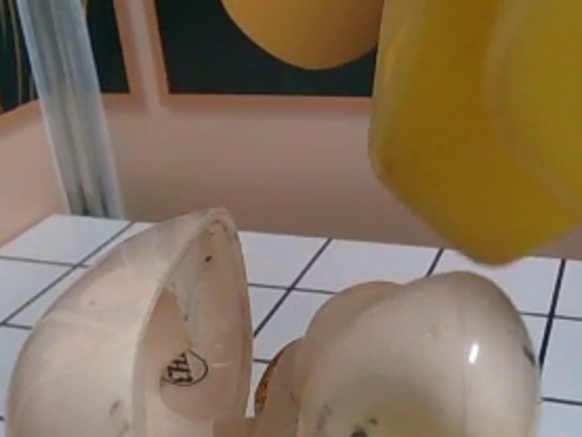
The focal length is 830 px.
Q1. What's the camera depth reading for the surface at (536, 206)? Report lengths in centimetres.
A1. 6.8

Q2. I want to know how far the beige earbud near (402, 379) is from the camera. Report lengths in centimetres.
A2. 5.7

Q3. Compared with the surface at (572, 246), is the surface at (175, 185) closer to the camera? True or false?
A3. false

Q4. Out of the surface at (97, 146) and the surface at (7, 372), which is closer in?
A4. surface at (7, 372)

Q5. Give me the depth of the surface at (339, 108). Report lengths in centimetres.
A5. 75.5

